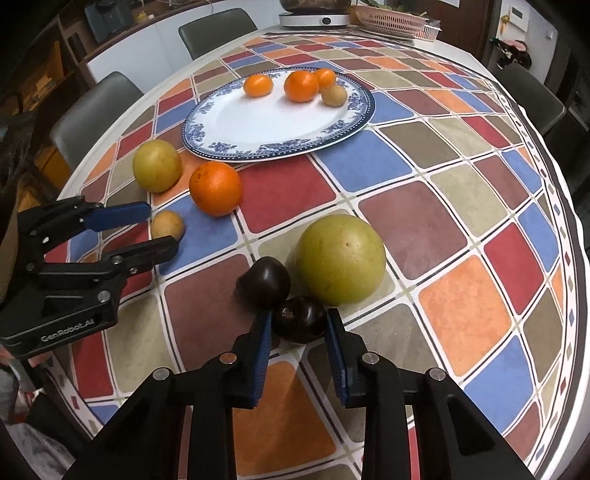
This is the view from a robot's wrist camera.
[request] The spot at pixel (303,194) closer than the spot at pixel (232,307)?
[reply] No
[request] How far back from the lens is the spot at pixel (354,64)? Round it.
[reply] 11 inches
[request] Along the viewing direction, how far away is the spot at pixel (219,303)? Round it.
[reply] 5 inches
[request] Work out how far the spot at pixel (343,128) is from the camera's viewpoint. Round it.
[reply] 7 inches
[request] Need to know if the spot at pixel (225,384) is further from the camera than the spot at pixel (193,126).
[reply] No
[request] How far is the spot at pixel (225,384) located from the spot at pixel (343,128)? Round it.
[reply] 8 inches
